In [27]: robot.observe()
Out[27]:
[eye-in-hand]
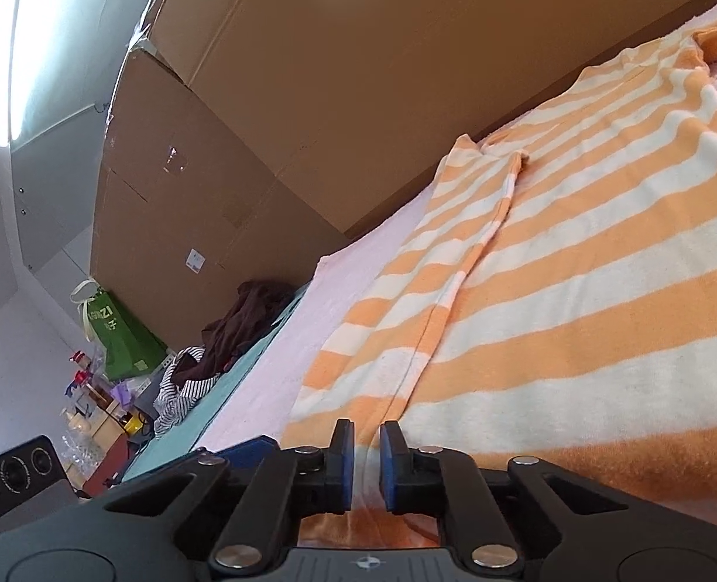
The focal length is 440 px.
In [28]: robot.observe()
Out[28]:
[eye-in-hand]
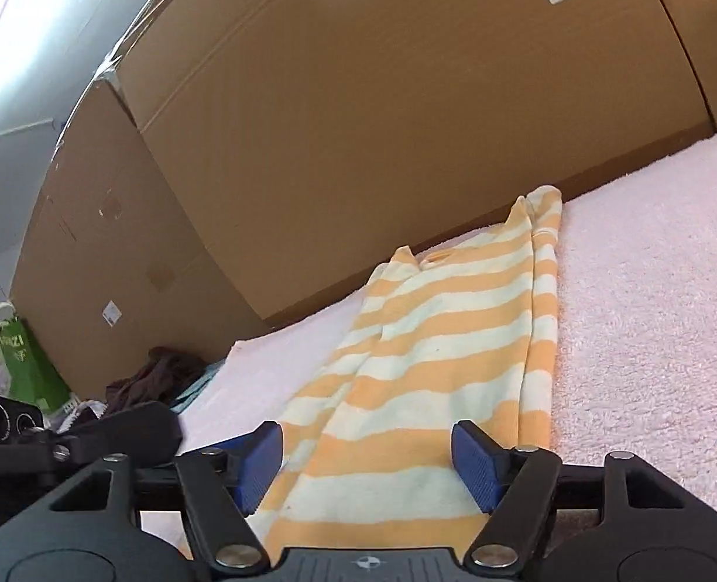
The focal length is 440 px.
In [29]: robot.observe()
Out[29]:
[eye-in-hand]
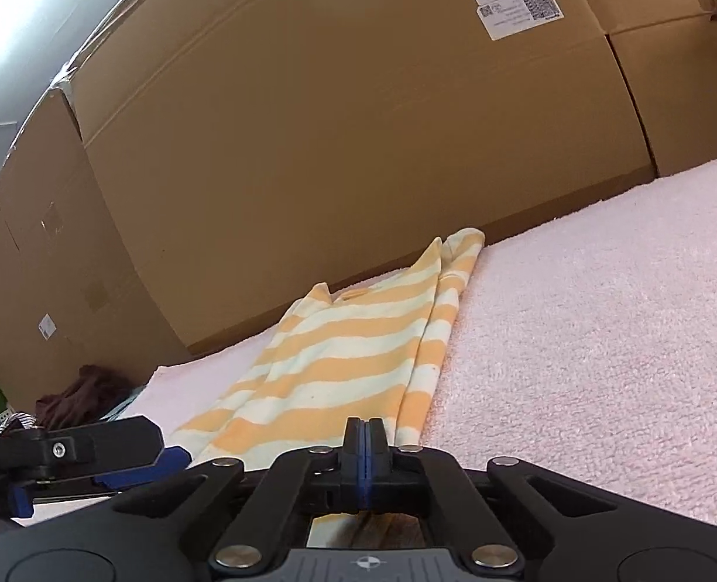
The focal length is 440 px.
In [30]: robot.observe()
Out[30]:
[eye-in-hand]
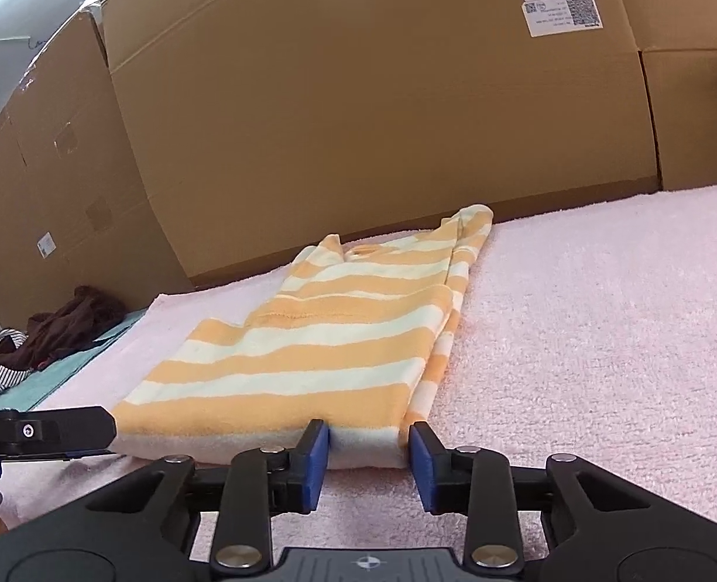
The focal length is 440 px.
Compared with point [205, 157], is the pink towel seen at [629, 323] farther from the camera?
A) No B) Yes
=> A
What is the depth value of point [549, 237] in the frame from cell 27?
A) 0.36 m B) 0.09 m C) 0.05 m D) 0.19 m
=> D
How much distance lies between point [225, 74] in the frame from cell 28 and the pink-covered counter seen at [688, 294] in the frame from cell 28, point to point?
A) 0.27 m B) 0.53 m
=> B
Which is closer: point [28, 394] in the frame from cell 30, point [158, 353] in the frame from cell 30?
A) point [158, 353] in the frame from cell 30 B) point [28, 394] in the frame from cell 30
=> A
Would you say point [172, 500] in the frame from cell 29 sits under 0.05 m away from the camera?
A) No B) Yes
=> A
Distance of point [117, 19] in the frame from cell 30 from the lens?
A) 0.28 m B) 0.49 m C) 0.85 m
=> B
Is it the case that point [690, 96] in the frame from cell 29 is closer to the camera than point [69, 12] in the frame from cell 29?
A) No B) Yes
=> B
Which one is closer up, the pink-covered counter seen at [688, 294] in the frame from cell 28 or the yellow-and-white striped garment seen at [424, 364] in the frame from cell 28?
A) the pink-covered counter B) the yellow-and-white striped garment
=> A
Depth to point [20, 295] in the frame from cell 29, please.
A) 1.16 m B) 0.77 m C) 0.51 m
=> B
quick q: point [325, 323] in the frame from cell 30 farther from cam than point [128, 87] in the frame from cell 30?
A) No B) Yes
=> A
